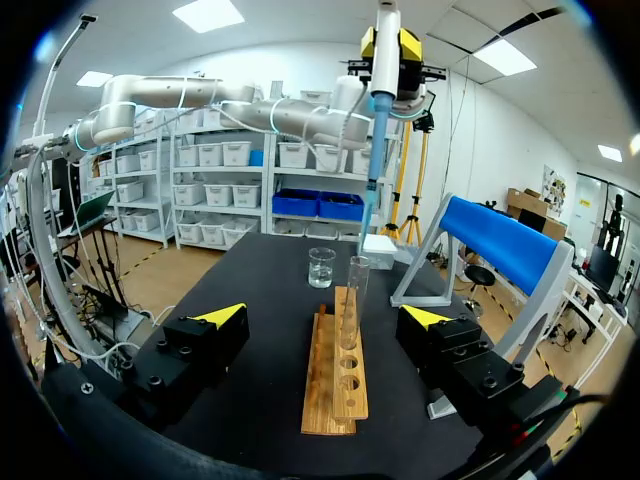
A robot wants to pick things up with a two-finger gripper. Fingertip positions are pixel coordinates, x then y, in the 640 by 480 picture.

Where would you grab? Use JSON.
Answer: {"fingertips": [[304, 262], [337, 265]]}

